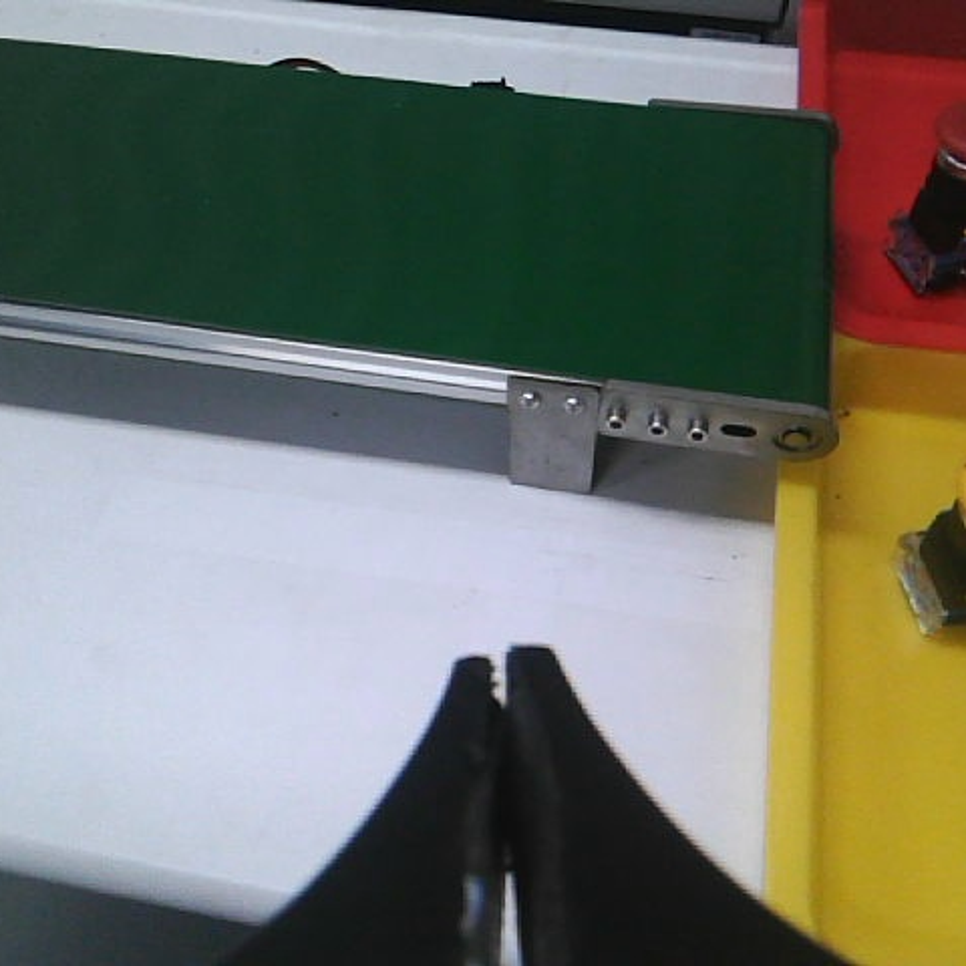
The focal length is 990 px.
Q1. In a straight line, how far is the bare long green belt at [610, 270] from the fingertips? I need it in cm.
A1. 27.8cm

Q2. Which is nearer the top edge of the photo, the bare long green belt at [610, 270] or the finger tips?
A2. The bare long green belt at [610, 270]

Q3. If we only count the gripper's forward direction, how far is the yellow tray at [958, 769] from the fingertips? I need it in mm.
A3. 181mm

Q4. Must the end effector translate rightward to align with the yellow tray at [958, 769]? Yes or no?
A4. Yes

